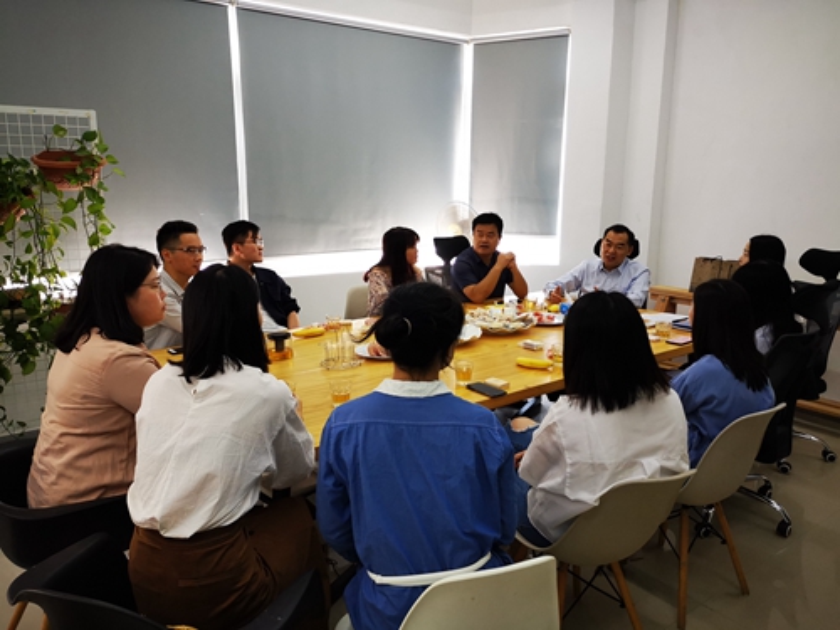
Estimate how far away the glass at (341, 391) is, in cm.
218.6
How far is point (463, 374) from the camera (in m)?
2.373
